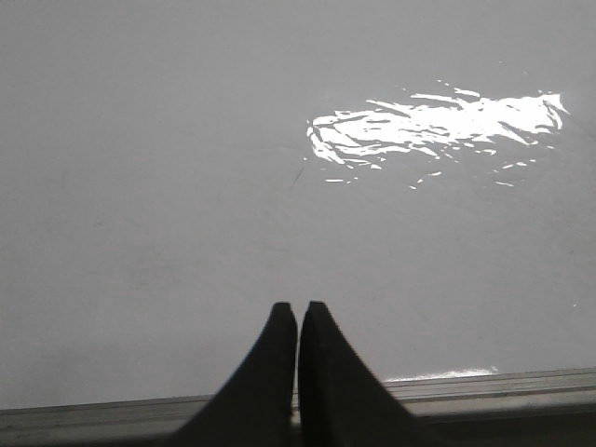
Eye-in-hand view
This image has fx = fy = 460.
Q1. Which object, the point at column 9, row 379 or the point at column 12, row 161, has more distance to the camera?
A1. Out of the point at column 9, row 379 and the point at column 12, row 161, the one further from the camera is the point at column 12, row 161.

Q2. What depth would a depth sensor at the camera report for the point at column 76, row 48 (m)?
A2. The distance from the camera to the point at column 76, row 48 comes out to 0.313 metres.

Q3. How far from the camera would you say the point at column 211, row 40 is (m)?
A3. In camera coordinates, the point at column 211, row 40 has a depth of 0.315 metres.

